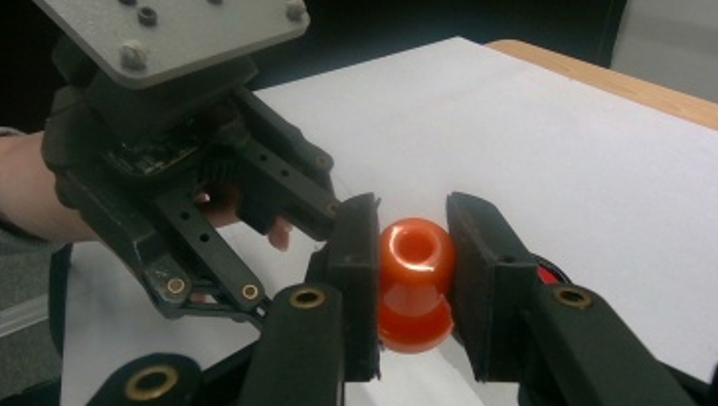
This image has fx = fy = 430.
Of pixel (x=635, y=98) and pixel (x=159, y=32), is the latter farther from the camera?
no
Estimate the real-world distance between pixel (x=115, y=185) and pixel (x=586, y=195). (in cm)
29.1
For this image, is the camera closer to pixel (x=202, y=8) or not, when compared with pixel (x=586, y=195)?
yes
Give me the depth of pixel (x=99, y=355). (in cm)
23.7
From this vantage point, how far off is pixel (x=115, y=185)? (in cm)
13.9
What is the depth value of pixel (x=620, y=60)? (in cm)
160.6
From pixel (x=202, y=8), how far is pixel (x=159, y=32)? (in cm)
1.5
